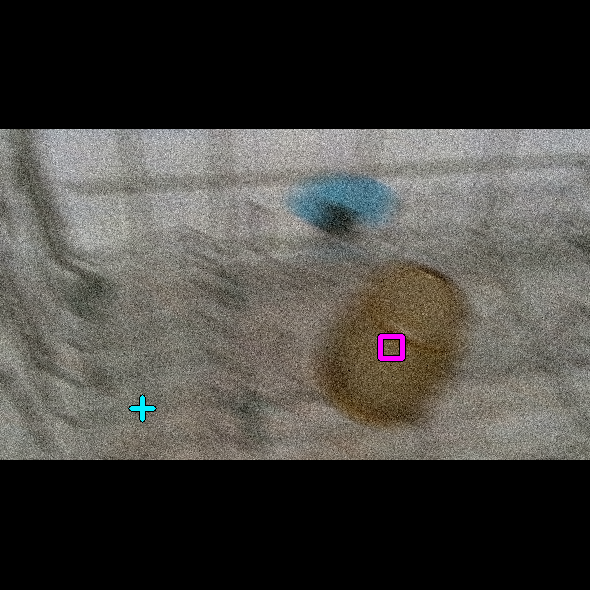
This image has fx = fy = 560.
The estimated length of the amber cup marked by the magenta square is 94 mm.
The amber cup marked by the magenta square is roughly 64 mm across.
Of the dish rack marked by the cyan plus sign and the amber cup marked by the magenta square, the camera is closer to the amber cup.
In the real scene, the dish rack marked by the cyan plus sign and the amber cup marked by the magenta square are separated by 198 mm, point to point.
